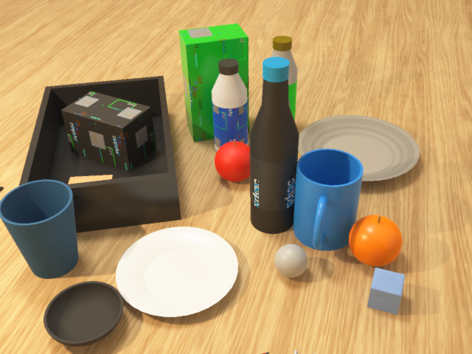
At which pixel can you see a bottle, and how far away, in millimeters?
(229, 105), 787 millimeters

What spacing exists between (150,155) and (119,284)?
0.933 ft

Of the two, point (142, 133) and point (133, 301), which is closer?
point (133, 301)

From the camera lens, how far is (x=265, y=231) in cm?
70.1

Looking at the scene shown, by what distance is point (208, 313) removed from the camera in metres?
0.597

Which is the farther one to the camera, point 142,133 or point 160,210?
point 142,133

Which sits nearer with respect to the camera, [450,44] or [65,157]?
[65,157]

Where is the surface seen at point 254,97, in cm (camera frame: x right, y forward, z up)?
(3.4, 100.6, 15.1)

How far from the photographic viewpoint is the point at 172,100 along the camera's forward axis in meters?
1.004

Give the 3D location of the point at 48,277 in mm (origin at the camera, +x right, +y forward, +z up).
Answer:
(-229, 643, -123)

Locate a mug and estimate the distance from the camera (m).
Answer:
[326,198], 0.619 m

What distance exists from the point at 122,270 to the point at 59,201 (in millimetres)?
117

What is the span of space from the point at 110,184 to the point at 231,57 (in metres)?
0.283

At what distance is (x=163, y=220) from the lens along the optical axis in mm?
723

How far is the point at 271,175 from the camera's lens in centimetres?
64.4

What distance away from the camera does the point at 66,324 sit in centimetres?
58.5

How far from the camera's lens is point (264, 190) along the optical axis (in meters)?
0.660

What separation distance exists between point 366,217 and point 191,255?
22.1cm

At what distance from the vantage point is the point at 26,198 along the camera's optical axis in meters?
0.642
